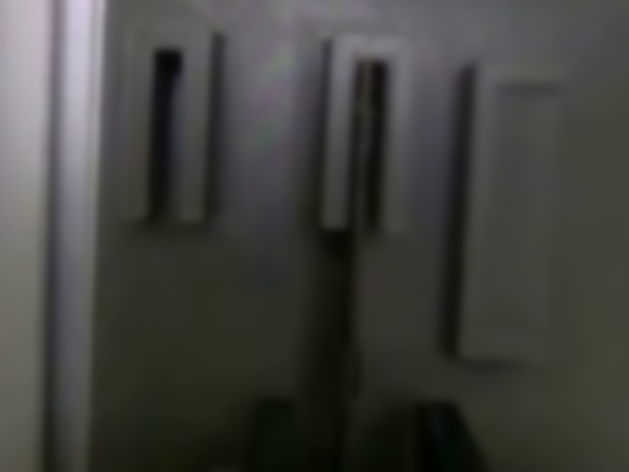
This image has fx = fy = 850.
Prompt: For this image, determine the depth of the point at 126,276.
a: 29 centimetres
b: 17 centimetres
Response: b

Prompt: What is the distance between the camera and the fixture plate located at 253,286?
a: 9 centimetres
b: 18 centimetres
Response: b

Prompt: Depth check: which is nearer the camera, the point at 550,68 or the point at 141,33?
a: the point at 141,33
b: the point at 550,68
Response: a

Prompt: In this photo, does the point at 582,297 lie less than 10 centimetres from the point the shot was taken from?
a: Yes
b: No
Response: b

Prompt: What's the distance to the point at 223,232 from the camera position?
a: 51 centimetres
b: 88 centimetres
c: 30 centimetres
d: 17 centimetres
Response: d

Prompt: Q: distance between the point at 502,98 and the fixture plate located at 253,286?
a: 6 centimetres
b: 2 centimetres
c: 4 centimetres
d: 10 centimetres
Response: a

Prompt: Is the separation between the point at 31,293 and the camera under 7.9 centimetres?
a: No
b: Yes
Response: a

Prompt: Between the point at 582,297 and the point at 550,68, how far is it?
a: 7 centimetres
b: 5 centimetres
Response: b

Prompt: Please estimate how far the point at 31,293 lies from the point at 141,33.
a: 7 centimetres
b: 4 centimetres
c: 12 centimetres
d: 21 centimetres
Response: a

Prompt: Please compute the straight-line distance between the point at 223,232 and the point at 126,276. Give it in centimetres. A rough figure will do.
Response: 2 centimetres

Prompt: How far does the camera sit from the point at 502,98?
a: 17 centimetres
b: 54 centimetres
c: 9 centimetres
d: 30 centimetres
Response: a

